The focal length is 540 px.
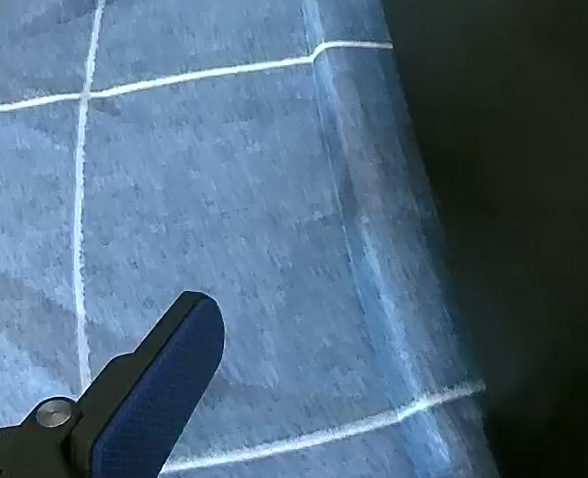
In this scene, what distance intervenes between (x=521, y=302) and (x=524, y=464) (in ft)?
0.156

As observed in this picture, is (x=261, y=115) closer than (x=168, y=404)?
No

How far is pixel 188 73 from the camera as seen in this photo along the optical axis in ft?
0.634

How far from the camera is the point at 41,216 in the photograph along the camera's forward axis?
17.2 centimetres

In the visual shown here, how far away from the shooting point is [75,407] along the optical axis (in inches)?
3.28

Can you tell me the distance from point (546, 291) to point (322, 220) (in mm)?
72

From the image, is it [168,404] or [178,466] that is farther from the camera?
[178,466]

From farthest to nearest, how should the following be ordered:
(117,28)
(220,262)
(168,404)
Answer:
(117,28), (220,262), (168,404)

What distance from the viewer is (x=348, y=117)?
0.181 metres

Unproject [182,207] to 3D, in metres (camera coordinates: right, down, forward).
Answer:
(-0.036, -0.009, 0.173)

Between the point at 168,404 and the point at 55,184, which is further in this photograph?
the point at 55,184

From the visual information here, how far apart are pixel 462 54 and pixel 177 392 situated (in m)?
0.144

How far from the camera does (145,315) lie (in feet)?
0.523

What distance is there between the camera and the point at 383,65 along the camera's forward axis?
0.191 m

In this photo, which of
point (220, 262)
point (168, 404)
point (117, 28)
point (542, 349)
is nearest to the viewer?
point (168, 404)

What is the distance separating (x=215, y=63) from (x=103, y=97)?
0.147 feet

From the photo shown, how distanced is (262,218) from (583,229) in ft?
0.330

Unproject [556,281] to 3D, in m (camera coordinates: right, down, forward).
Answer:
(0.076, 0.015, 0.146)

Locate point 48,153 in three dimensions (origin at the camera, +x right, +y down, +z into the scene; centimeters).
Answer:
(-9.1, -2.6, 18.1)

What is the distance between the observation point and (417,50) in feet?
0.581

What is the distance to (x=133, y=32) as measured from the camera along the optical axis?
20.1 centimetres

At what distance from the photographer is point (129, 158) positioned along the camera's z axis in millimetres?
180

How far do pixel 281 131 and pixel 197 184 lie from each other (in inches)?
1.35
